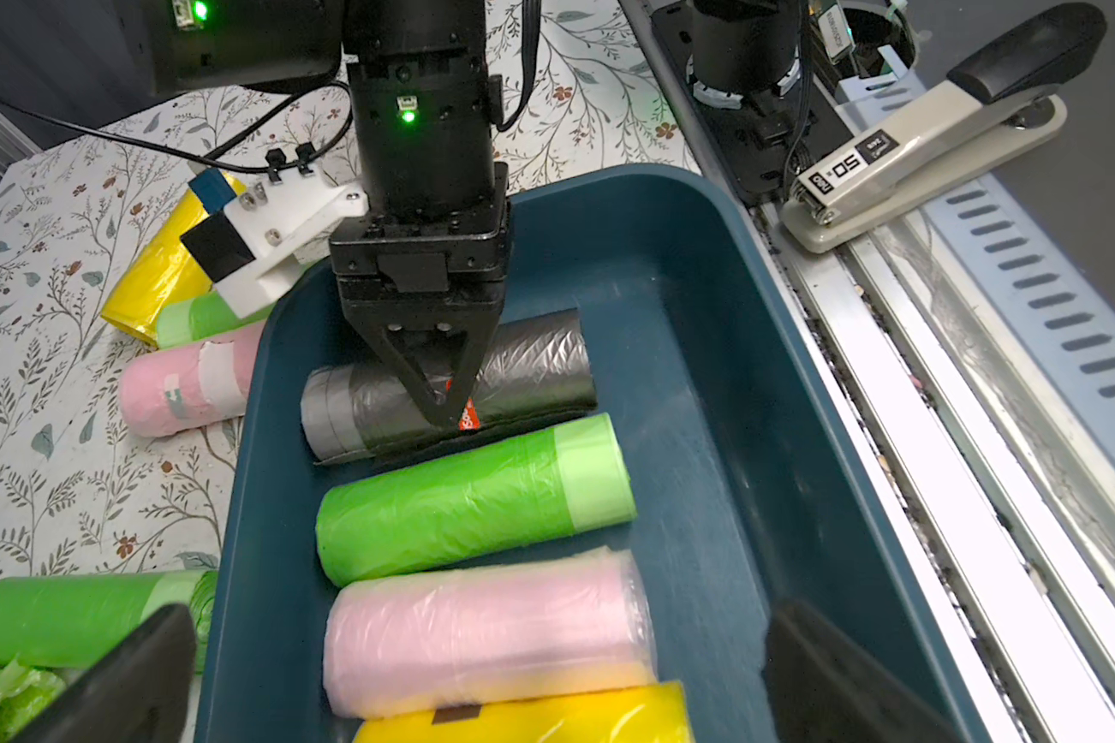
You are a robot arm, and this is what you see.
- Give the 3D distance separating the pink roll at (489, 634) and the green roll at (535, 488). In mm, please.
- 56 millimeters
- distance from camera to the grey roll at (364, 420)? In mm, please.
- 284 millimeters
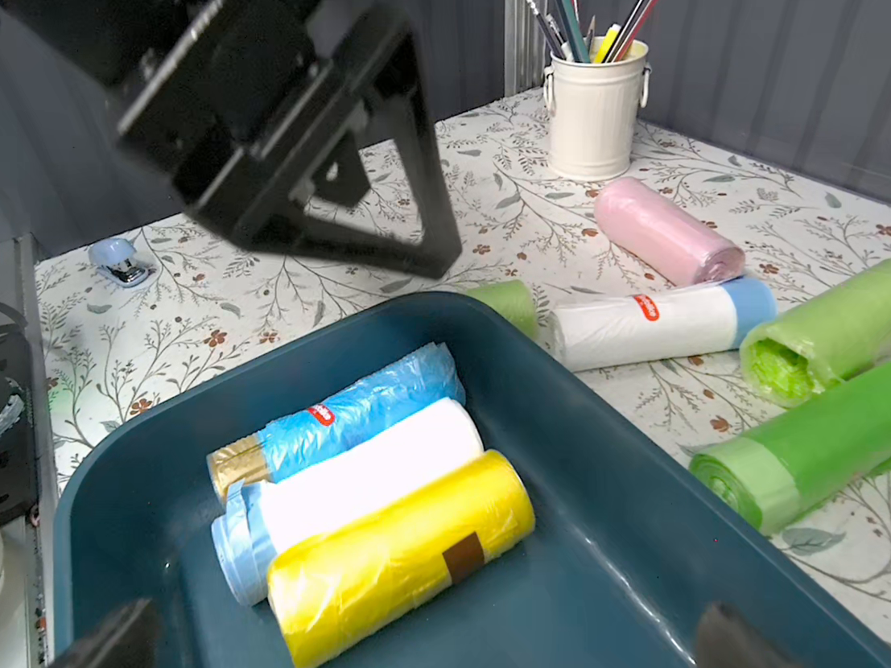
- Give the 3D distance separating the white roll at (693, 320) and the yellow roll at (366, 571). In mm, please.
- 262 millimeters
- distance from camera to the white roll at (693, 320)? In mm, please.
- 365 millimeters
